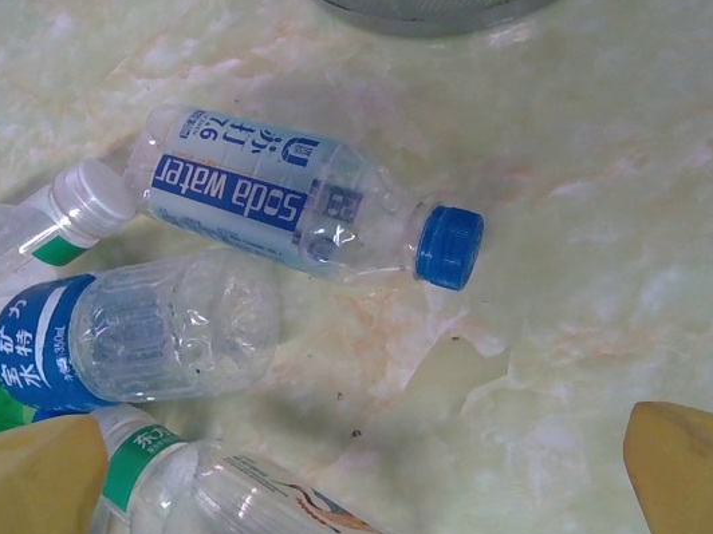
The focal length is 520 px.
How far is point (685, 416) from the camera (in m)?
0.08
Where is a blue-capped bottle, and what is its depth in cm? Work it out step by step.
Position in the image: (294, 197)
Edge pixels: (283, 262), (327, 139)
Apparent size = √((327 − 283)² + (262 − 139)²) = 131 px
True size ≈ 5.3 cm
Depth = focal length × true size / apparent size = 520 × 5.3 / 131 = 21.0 cm
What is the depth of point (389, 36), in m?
0.28
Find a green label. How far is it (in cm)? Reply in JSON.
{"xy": [154, 438], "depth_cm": 23.3}
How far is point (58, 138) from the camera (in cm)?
33.9
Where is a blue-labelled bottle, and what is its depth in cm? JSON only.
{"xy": [172, 329], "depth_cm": 20.5}
